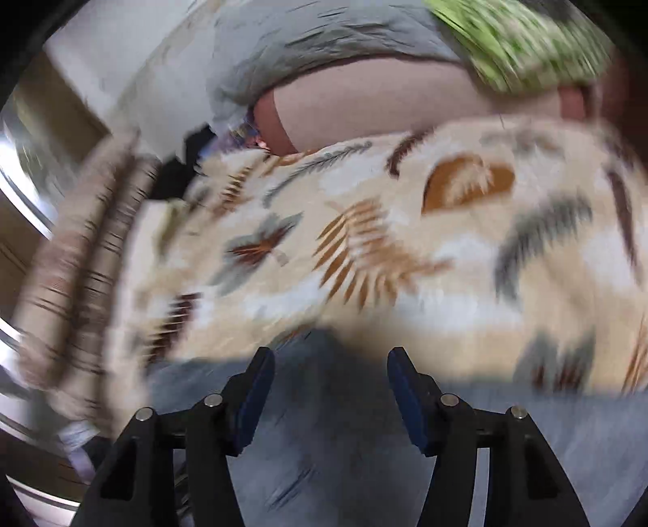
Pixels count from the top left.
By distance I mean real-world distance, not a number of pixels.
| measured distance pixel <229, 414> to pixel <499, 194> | 326 mm |
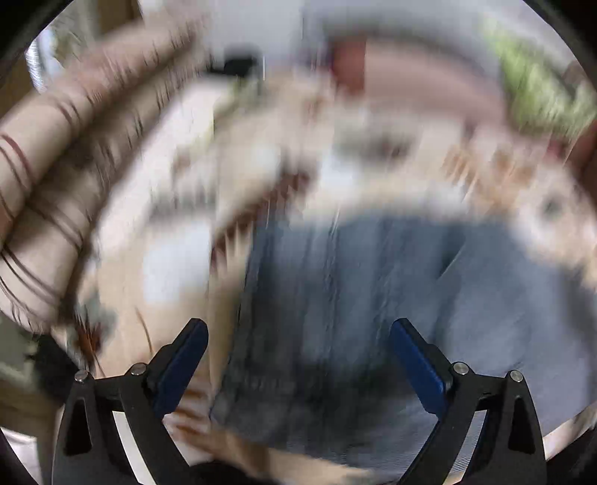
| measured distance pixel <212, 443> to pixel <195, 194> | 266 mm |
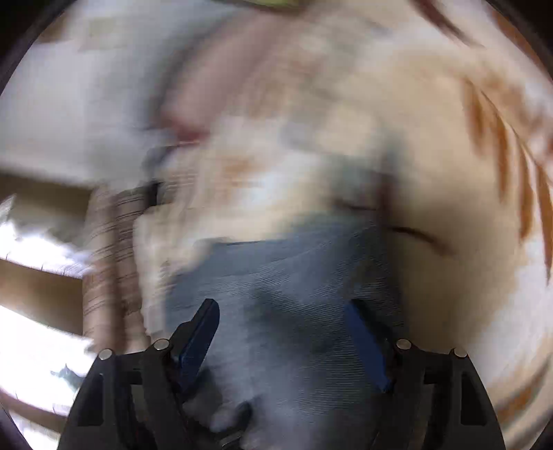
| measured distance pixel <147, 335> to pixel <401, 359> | 717 mm |
